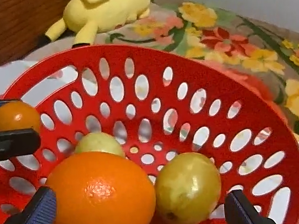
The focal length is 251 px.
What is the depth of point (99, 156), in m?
0.17
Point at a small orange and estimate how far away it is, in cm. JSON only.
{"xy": [15, 117], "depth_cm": 15.3}
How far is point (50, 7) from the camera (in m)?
0.85
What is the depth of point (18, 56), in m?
0.83
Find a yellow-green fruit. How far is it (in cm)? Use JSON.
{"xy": [187, 188], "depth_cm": 18.1}
